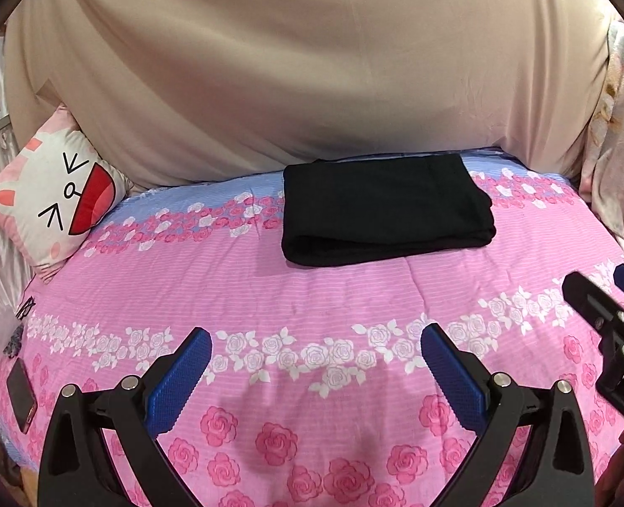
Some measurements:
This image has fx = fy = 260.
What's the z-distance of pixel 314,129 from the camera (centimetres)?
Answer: That's 41.5 cm.
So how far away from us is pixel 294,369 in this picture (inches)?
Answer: It's roughly 8.7 in from the lens.
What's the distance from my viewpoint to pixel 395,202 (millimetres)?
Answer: It's roughly 325 mm from the lens.
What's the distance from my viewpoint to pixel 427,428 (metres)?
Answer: Close to 0.161 m.
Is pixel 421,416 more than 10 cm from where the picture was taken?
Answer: yes
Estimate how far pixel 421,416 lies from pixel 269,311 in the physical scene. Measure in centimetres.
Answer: I get 18.8 cm.
